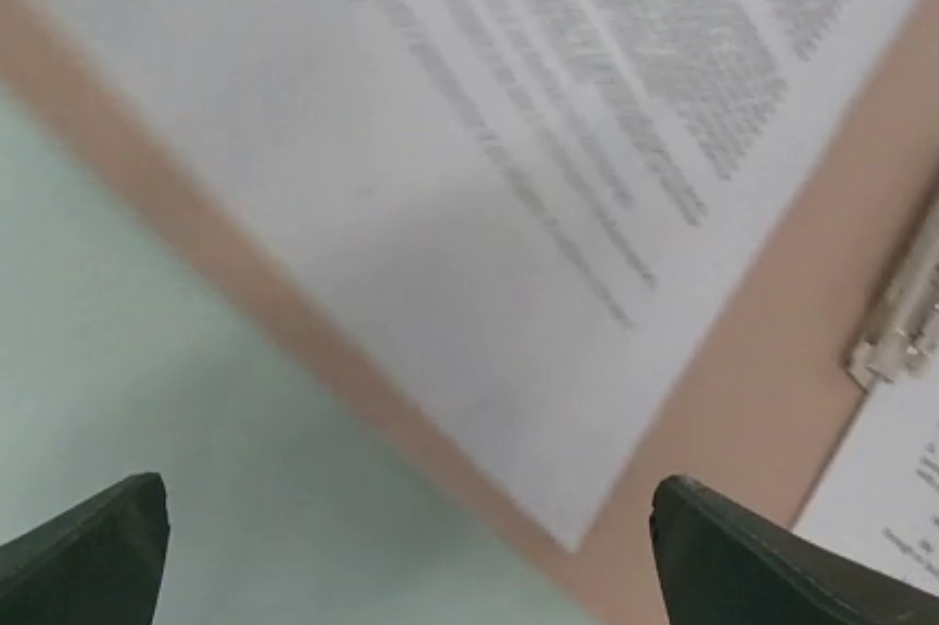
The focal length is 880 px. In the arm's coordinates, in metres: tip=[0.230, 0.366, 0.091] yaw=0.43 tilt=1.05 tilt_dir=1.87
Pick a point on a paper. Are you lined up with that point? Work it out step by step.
Paper: pixel (520, 104)
Where the gripper would land, going straight down: (354, 492)
Error right in the picture: about 0.043 m
Error up in the picture: about 0.103 m
Picture right, in the arm's axes = (cos(yaw), sin(yaw)) = (cos(0.43), sin(0.43)) = (0.909, 0.417)
Picture up, in the arm's axes = (-sin(yaw), cos(yaw)) = (-0.417, 0.909)
Move = error right * picture right + error up * picture up = 0.043 * (0.909, 0.417) + 0.103 * (-0.417, 0.909) = (-0.004, 0.112) m
New position = tip + move = (0.230, 0.366) + (-0.004, 0.112) = (0.226, 0.478) m
Distance to move = sqrt((-0.004)^2 + 0.112^2) = 0.112 m
Lined up (within 0.02 m)? 0.112 >= 0.02, so no
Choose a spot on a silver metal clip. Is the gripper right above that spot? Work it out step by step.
Silver metal clip: pixel (906, 325)
Where the gripper would land, going straight down: (354, 492)
Error right in the picture: about 0.163 m
Error up in the picture: about 0.048 m
Picture right, in the arm's axes = (cos(yaw), sin(yaw)) = (cos(0.43), sin(0.43)) = (0.909, 0.417)
Picture up, in the arm's axes = (-sin(yaw), cos(yaw)) = (-0.417, 0.909)
Move = error right * picture right + error up * picture up = 0.163 * (0.909, 0.417) + 0.048 * (-0.417, 0.909) = (0.128, 0.112) m
New position = tip + move = (0.230, 0.366) + (0.128, 0.112) = (0.358, 0.478) m
Distance to move = sqrt(0.128^2 + 0.112^2) = 0.170 m
Lined up (within 0.02 m)? 0.170 >= 0.02, so no
